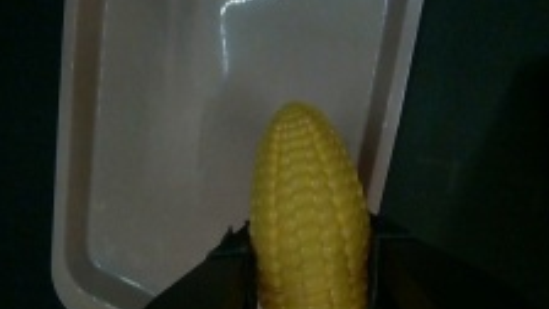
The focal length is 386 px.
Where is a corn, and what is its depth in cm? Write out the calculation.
Location: (307, 244)
Endpoints: (255, 260), (366, 260)
Span in pixels = 366 - 255 = 111 px
Actual span ≈ 3.3 cm
Depth = focal length × actual span / span in pixels = 386 × 3.3 / 111 = 11.5 cm
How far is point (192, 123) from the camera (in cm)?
18.6
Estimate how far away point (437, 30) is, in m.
0.167
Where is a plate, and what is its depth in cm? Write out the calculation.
Location: (185, 97)
Endpoints: (59, 94), (399, 111)
Span in pixels = √((399 - 59)² + (111 - 94)²) = 340 px
Actual span ≈ 15.5 cm
Depth = focal length × actual span / span in pixels = 386 × 15.5 / 340 = 17.6 cm
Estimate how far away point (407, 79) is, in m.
0.172
